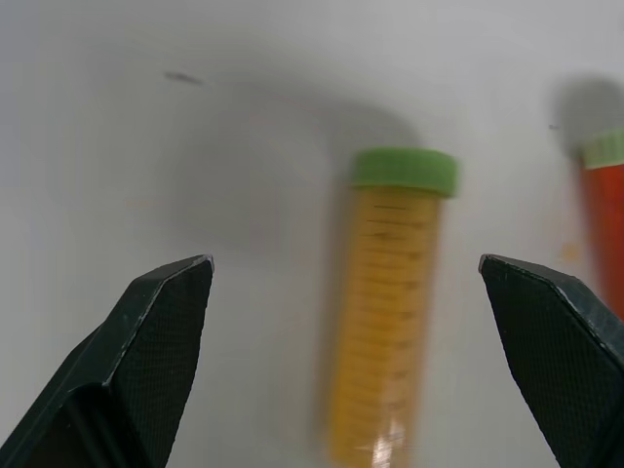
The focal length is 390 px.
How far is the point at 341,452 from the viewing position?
5.05 inches

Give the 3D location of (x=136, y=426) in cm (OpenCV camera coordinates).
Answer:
(-2.8, 3.1, 6.1)

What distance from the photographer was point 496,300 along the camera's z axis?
0.09 m

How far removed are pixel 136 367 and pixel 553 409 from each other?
7.4 cm

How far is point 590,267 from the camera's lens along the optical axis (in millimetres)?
148

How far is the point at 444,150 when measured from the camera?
5.73 inches

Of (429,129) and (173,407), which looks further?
(429,129)

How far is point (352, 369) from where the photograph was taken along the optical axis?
128 millimetres

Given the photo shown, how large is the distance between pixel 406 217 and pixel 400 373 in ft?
0.17

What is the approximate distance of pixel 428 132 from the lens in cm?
14.5

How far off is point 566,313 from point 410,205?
0.06 metres

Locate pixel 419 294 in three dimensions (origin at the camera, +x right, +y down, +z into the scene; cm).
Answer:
(3.6, 2.0, 12.9)

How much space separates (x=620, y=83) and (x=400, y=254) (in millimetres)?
122

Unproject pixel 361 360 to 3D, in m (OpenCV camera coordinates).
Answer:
(0.016, 0.042, 0.127)

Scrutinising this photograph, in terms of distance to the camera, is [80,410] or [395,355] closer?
[80,410]

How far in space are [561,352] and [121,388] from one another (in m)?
0.07

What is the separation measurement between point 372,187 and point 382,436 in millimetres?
82

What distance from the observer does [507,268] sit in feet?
0.28

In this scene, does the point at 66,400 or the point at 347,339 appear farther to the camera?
the point at 347,339

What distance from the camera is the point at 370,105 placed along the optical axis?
143 mm

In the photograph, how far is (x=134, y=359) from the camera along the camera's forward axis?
61 mm
